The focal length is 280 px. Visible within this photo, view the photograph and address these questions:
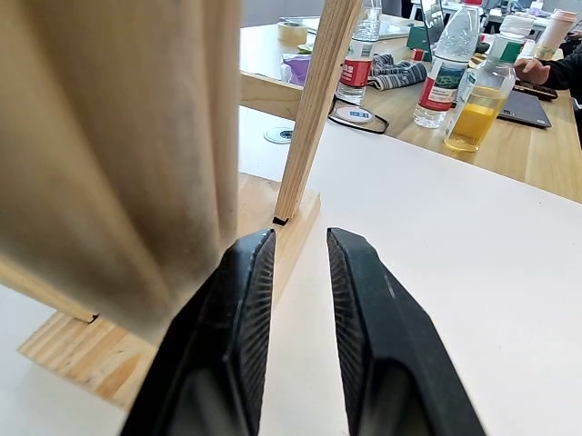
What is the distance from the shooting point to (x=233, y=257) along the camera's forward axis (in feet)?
0.243

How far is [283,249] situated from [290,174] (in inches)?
2.74

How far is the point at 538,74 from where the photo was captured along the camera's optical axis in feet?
2.662

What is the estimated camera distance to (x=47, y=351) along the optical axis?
0.187m

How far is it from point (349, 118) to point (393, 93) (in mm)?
252

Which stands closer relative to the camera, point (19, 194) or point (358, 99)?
point (19, 194)

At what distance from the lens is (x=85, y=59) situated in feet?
0.153

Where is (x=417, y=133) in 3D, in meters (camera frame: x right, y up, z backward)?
(0.244, 0.186, -0.562)

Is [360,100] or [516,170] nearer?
[516,170]

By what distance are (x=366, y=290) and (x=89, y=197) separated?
0.223ft

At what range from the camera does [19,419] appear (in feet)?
0.558

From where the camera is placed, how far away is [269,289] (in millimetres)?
86

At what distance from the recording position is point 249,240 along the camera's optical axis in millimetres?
82

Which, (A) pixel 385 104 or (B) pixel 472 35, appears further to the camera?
(A) pixel 385 104

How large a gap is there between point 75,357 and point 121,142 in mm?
199

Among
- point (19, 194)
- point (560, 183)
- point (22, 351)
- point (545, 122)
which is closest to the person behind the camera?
point (19, 194)

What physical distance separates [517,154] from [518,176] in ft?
0.278

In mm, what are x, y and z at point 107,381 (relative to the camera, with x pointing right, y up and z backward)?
(-123, -101, -178)

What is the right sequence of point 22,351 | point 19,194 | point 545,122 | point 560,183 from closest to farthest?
point 19,194
point 22,351
point 560,183
point 545,122

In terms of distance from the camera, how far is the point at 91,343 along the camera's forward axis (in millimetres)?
192

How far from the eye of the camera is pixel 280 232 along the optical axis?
0.903 feet

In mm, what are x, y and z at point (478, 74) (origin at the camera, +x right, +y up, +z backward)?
(295, 247, -450)

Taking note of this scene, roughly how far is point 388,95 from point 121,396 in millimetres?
772
